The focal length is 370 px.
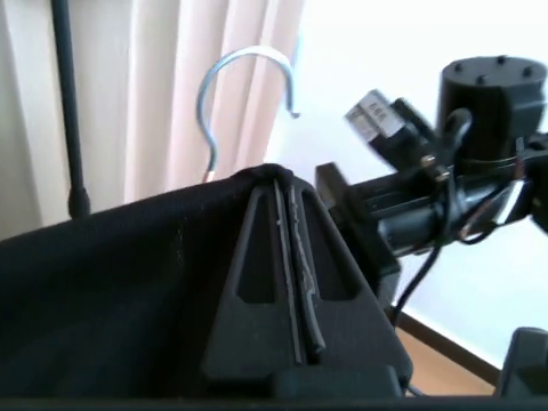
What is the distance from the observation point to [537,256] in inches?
48.19

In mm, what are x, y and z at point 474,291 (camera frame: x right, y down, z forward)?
(722, 312, 1366)

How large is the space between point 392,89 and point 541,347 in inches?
34.52

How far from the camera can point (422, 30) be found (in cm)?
109.8

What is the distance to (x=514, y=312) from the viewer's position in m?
1.340

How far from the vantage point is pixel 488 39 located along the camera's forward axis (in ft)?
3.416

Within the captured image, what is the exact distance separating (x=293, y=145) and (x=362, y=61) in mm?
402

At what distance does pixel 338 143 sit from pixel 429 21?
46.8cm

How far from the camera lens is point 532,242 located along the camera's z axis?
1.212 metres

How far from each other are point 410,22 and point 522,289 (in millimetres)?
956

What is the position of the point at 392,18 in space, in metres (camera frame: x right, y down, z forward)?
(0.351, -0.557, 1.117)

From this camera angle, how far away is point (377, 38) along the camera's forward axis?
115.8 cm

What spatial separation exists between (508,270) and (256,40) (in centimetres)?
111.0

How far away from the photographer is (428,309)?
148.3 centimetres

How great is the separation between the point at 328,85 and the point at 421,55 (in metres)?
0.305

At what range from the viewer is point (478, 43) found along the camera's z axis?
1.055 m

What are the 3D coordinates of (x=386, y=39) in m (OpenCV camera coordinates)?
(0.343, -0.510, 1.149)

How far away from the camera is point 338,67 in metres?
1.250
